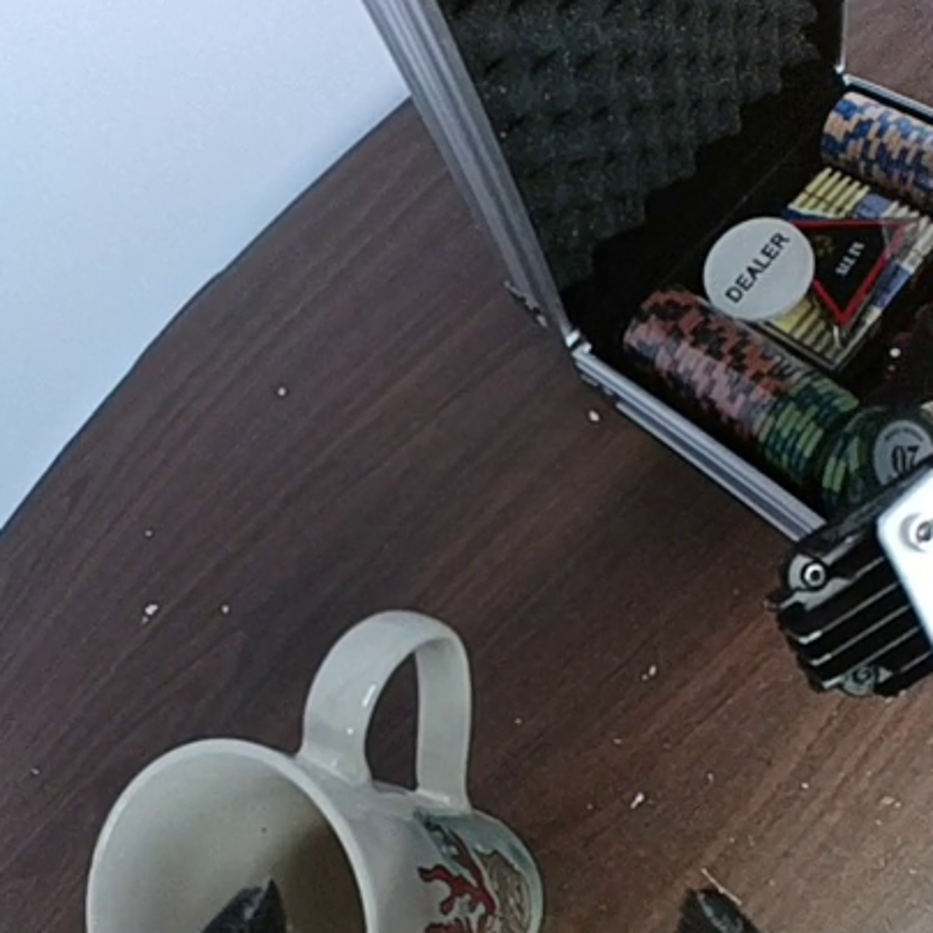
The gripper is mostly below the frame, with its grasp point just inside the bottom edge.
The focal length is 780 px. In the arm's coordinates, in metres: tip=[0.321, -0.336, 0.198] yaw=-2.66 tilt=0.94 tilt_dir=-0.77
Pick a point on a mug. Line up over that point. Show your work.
Mug: pixel (412, 897)
Where the gripper would land: (681, 893)
Gap right in the image ≈ -0.044 m
Gap up in the image ≈ 0.003 m
Image right, in the arm's axes = (cos(yaw), sin(yaw)) = (cos(-2.66), sin(-2.66)) = (-0.886, -0.463)
Image up, in the arm's axes = (-sin(yaw), cos(yaw)) = (0.463, -0.886)
Move = gap right * image right + gap up * image up = -0.044 * (-0.886, -0.463) + 0.003 * (0.463, -0.886) = (0.040, 0.018) m
Goal = tip + move = (0.321, -0.336) + (0.040, 0.018) = (0.361, -0.318) m
Length of the move = sqrt(0.040^2 + 0.018^2) = 0.044 m
Already lined up (within 0.02 m)? 0.044 >= 0.02, so no
